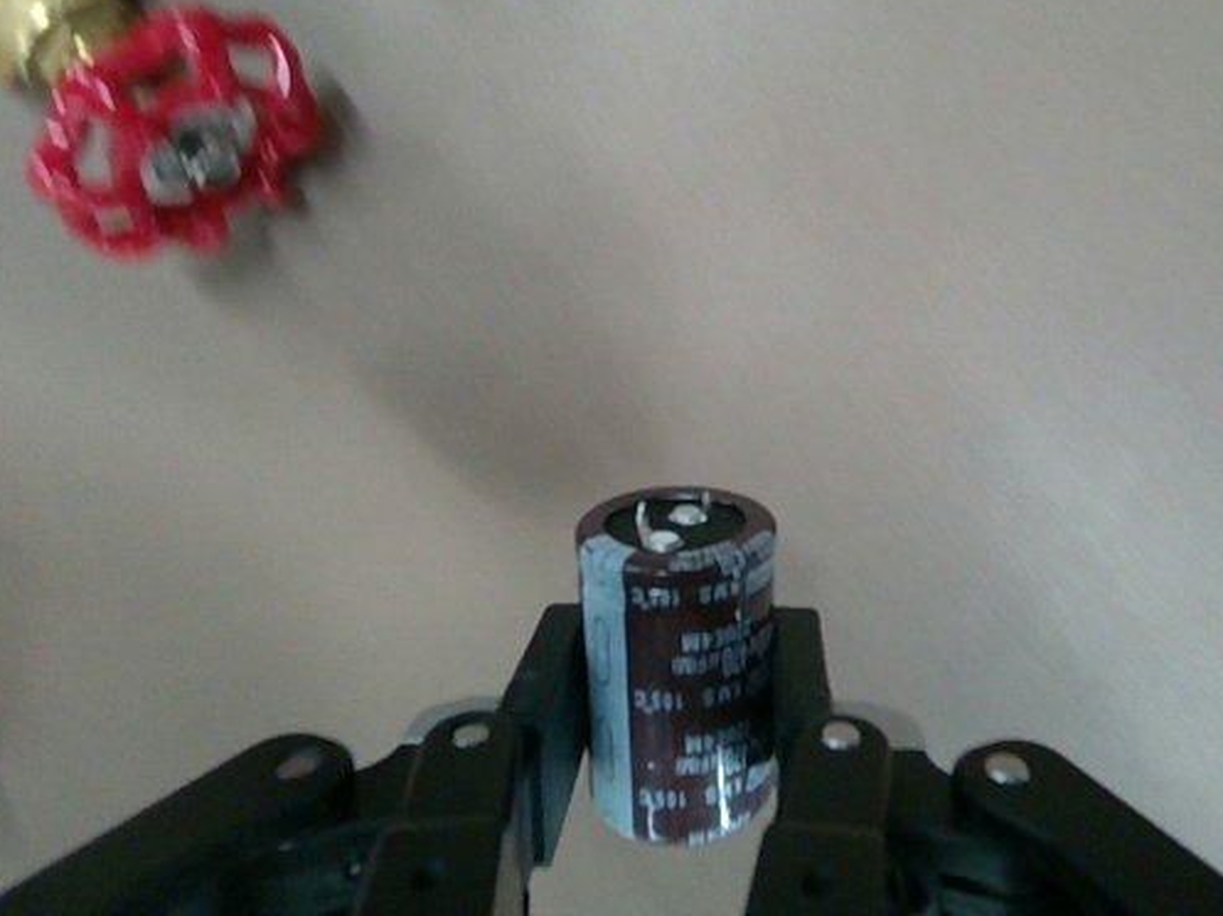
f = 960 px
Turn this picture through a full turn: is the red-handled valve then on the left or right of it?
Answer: left
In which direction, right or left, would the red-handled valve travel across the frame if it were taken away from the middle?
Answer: left
